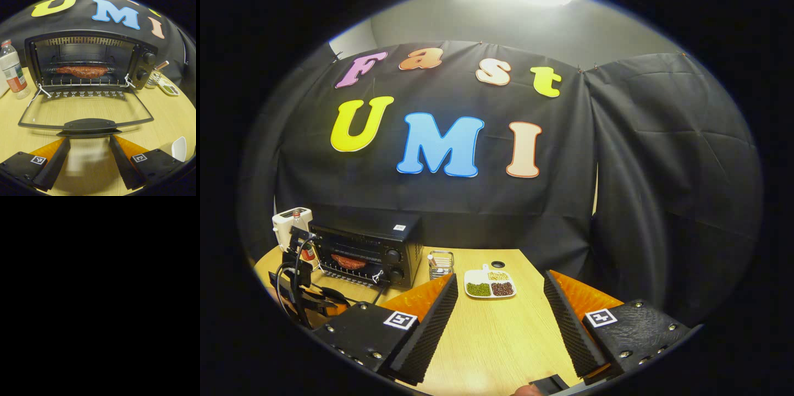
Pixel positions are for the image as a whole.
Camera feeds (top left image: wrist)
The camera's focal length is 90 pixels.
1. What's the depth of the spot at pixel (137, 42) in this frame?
15.8 centimetres
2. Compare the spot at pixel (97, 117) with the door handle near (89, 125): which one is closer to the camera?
the door handle near (89, 125)
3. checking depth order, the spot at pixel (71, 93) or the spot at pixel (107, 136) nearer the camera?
the spot at pixel (107, 136)
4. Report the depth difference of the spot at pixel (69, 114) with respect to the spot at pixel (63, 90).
-5.1 centimetres
